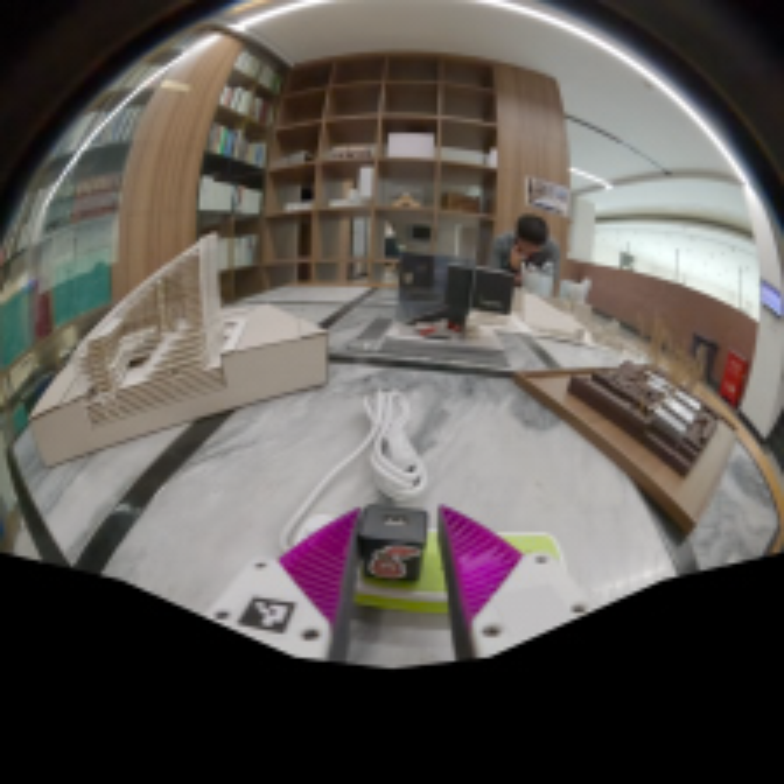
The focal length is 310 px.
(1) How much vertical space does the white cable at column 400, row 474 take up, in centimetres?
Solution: 4.6
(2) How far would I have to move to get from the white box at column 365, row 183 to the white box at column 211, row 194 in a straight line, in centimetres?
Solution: 138.2
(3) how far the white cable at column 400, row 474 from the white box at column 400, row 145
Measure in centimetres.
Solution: 305.4
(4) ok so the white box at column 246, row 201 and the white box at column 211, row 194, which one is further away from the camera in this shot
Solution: white box at column 246, row 201
